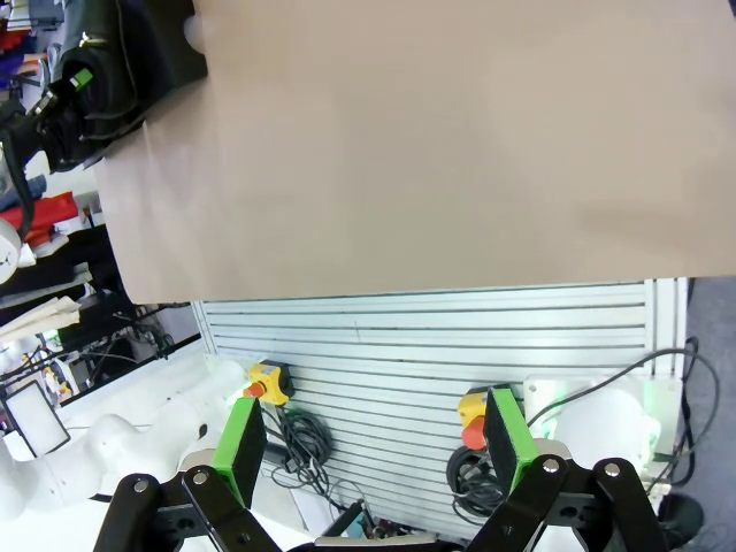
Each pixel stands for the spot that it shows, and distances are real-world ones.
How far is point (610,192) from point (165,290)?
Answer: approximately 32.2 in
Please verify whether the lens is less than 28 in from point (522,70).
Answer: yes
From where this photo was taken, how far away is point (75,20)?
Answer: approximately 15.6 in
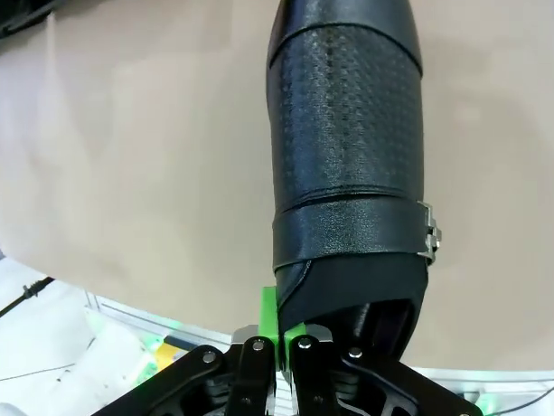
How far is point (264,104) from point (15,249)?
Answer: approximately 20.3 in
Please verify whether the lens is less than 6 in from point (186,312).
Answer: no
From where this photo was taken, how far away is point (264,104)?
Answer: approximately 9.1 in
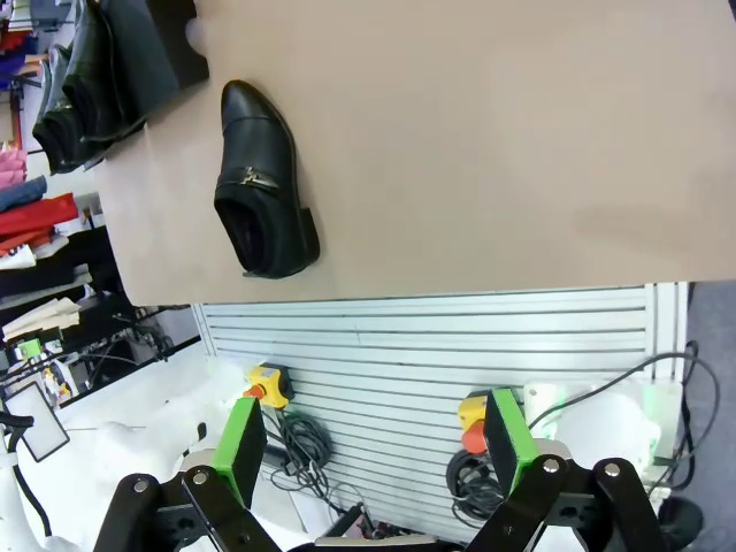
How far is point (376,350) from point (723,288)?
Answer: approximately 43.9 in
Please verify whether the lens is less than 35 in from point (462,386).
Answer: yes
From where this photo was taken, how far away is point (376,350)?
Answer: approximately 28.8 in
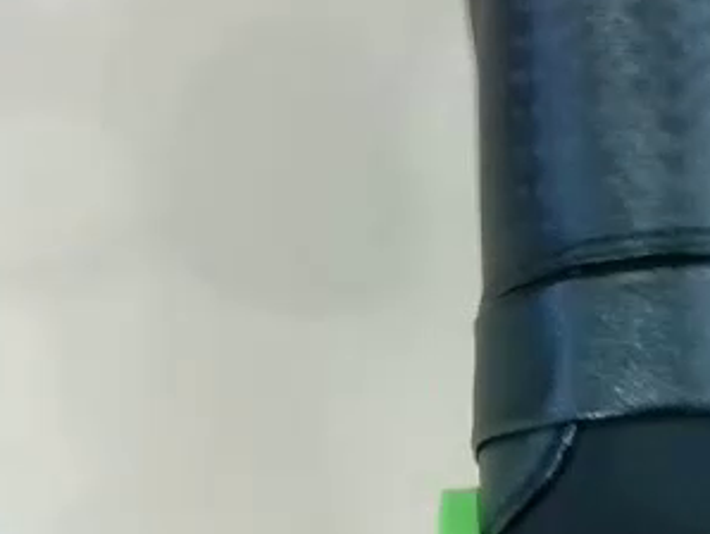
How far is point (1,122) from point (415,320)?
Answer: approximately 9.2 in
Please verify whether the lens is less than 1.8 in from point (580,423).
Answer: no
From where this photo was taken, how far away is point (415,320)?
Answer: approximately 14.9 in
